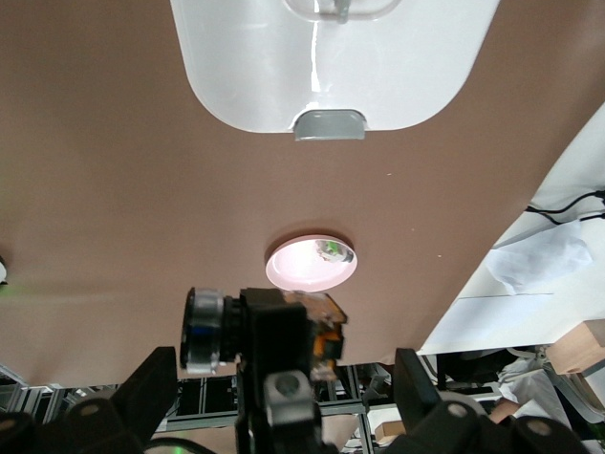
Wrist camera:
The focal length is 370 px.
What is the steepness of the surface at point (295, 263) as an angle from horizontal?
Approx. 4°.

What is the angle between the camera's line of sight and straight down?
Approx. 50°.

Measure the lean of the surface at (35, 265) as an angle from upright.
Approx. 90°.

